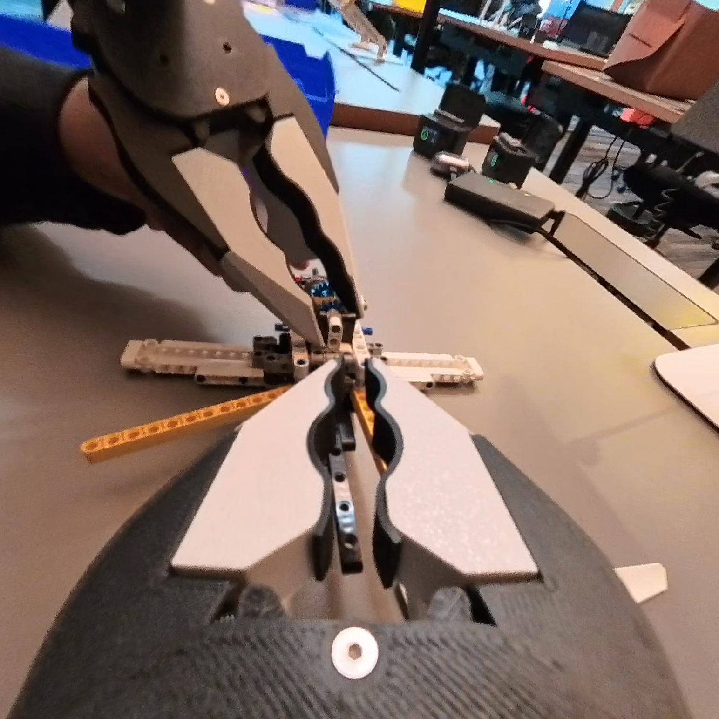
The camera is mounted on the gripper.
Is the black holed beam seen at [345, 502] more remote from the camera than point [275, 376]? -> No
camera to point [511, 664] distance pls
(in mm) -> 45 millimetres
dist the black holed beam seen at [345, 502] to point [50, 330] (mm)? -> 216 millimetres
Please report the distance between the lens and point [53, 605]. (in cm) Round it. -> 14 centimetres
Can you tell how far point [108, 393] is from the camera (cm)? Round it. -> 21 centimetres
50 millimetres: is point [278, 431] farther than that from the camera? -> Yes
